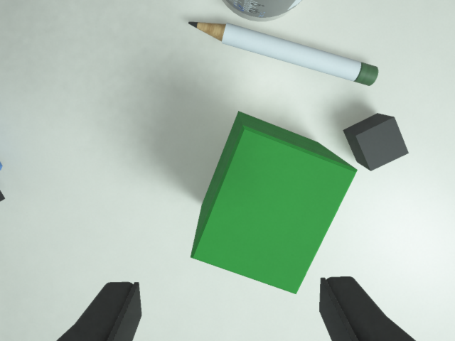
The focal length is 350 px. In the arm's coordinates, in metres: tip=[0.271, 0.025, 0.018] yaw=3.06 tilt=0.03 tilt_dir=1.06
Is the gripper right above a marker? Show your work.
Marker: pixel (290, 52)
Where the gripper would land: (229, 226)
Offset right in the picture ≈ 0.037 m
Offset up in the picture ≈ 0.081 m
Picture right, in the arm's axes = (cos(yaw), sin(yaw)) = (cos(3.06), sin(3.06)) = (-0.997, 0.082)
Picture up, in the arm's axes = (-sin(yaw), cos(yaw)) = (-0.082, -0.997)
Move = offset right × picture right + offset up × picture up = 0.037 × (-0.997, 0.082) + 0.081 × (-0.082, -0.997) = (-0.044, -0.078) m
Target = tip + move = (0.271, 0.025) + (-0.044, -0.078) = (0.227, -0.053) m
Distance to move = √((-0.044)² + (-0.078)²) = 0.090 m
Lined up (within 0.02 m)? 0.090 ≥ 0.02, so no
